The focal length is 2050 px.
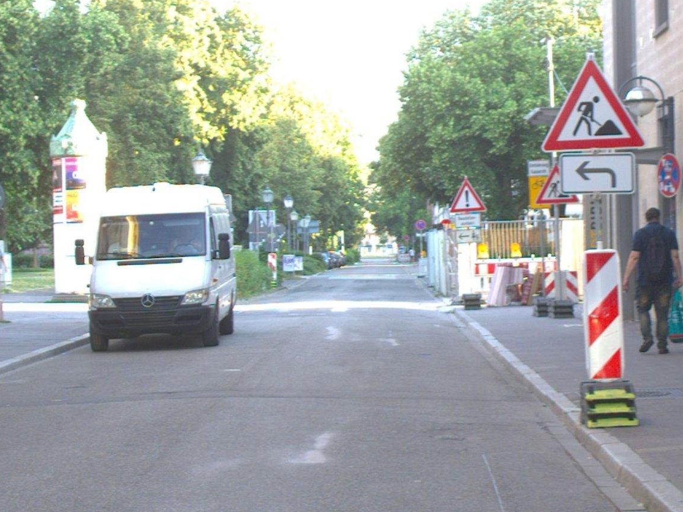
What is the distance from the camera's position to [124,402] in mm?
19962

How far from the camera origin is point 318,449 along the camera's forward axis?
49.5 ft

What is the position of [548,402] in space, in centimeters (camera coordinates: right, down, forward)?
(205, 144, 2032)

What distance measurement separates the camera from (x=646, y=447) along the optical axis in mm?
14721

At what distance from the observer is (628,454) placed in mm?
14150

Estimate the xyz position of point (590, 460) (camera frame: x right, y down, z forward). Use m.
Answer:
(1.81, 1.48, 14.89)

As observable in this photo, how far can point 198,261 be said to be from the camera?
30209 mm

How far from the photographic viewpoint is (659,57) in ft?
107

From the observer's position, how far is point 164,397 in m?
20.5

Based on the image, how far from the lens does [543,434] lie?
16.9 metres

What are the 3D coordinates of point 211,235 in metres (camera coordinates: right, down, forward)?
(-2.01, -0.31, 31.59)

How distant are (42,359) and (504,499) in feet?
51.6

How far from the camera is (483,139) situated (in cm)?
7999
